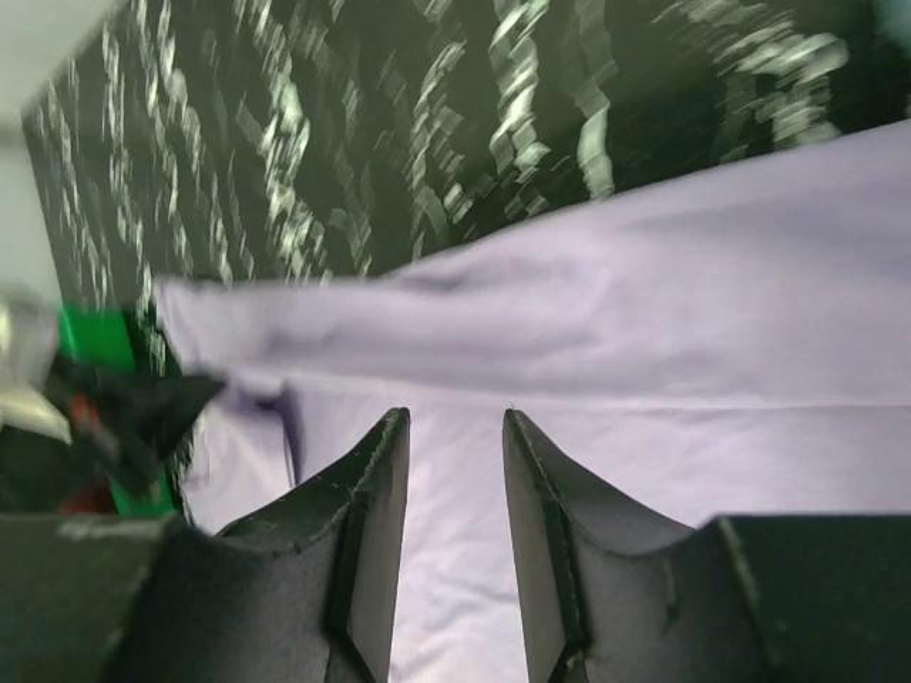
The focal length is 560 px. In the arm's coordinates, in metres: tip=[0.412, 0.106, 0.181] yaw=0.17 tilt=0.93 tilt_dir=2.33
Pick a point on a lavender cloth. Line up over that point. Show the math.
Lavender cloth: at (701, 330)
Where the gripper would land: (654, 346)
Offset right in the picture ≈ 0.022 m
Offset up in the picture ≈ 0.009 m
Picture right, in the arm's axes = (cos(yaw), sin(yaw)) = (cos(0.17), sin(0.17)) = (0.986, 0.169)
Picture up, in the arm's axes = (-sin(yaw), cos(yaw)) = (-0.169, 0.986)
Move = offset right * picture right + offset up * picture up = 0.022 * (0.986, 0.169) + 0.009 * (-0.169, 0.986) = (0.020, 0.013) m
Goal = tip + move = (0.412, 0.106) + (0.020, 0.013) = (0.432, 0.119) m
Distance to move = sqrt(0.020^2 + 0.013^2) = 0.024 m
Lined up to begin with (within 0.02 m)? 0.024 >= 0.02, so no
